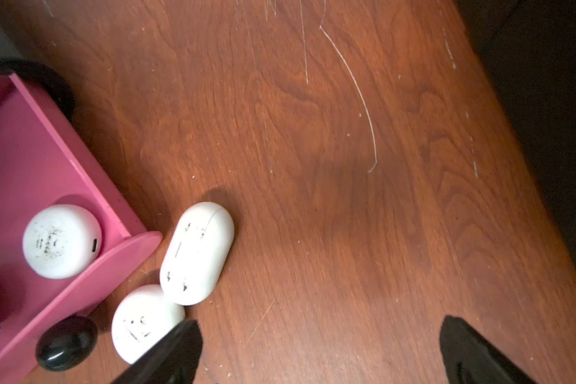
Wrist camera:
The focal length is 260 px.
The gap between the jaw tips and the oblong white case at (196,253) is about 11.3 centimetres.
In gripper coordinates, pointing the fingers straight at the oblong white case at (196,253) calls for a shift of 8.5 centimetres left and 2.3 centimetres down.
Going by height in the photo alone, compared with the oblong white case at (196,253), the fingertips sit lower.
